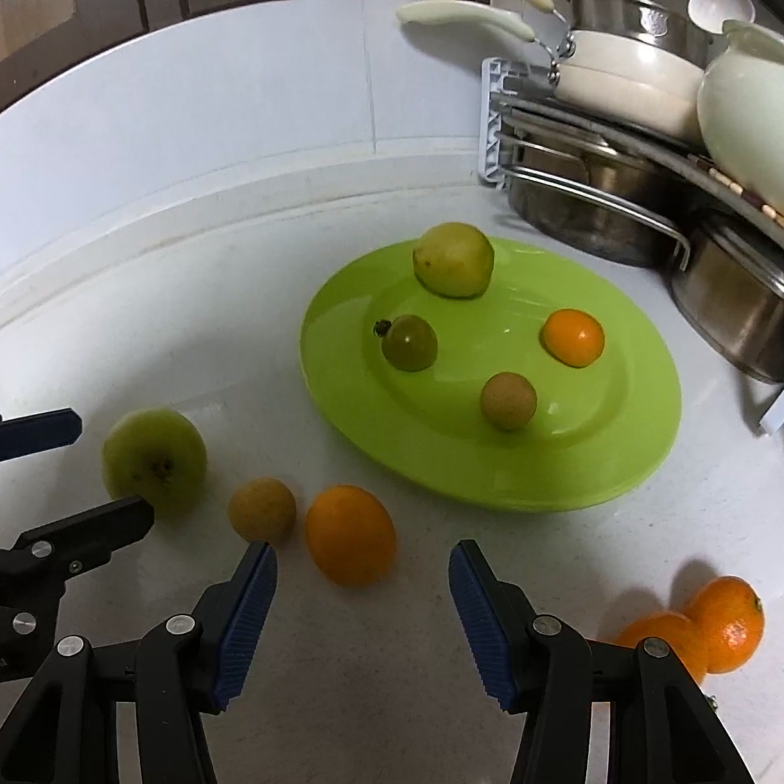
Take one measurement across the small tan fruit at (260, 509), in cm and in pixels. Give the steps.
Real span ≈ 2.8 cm
Endpoints: (227, 505), (296, 514)
Span in the image = √((296 - 227)² + (514 - 505)²) = 70 px
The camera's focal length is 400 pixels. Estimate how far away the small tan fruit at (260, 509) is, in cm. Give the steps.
Distance = focal length · real span / span in the image = 400 · 2.8 / 70 = 16.0 cm
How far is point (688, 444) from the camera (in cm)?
17.0
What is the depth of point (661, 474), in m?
0.162
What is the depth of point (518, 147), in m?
0.268
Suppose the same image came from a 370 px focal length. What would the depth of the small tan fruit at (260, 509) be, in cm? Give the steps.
Distance = focal length · real span / span in the image = 370 · 2.8 / 70 = 14.8 cm
